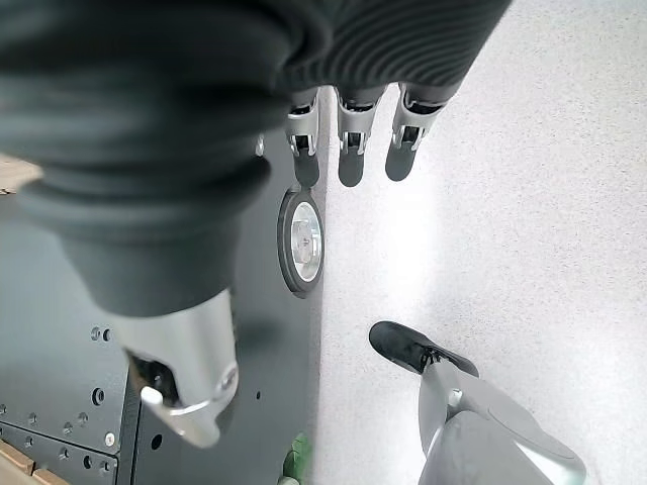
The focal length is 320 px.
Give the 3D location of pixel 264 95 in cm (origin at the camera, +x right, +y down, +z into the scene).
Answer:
(-0.8, -2.8, 5.5)

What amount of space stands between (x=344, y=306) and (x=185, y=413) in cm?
55.8

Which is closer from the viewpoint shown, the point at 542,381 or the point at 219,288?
the point at 219,288

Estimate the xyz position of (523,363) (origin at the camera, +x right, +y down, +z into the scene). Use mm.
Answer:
(345, 169, 514)

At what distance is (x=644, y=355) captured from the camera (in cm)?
46.4

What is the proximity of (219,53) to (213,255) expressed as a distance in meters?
0.036

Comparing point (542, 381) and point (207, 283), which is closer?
point (207, 283)

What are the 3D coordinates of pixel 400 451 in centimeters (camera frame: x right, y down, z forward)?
(15.9, 33.2, 55.0)

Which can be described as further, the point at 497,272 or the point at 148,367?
the point at 497,272

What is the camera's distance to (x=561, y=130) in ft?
1.839

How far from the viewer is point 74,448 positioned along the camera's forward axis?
0.744 ft

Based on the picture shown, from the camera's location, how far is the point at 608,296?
493 millimetres

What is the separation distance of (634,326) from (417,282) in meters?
0.316

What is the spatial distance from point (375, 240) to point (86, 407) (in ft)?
1.704

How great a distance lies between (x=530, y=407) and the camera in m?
0.500

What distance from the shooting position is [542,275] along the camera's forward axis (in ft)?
1.733

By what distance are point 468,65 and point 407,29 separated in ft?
0.104

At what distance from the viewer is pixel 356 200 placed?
667 mm

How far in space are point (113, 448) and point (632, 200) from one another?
0.744 metres

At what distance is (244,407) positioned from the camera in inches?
14.33

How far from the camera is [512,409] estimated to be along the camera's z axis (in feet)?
1.008
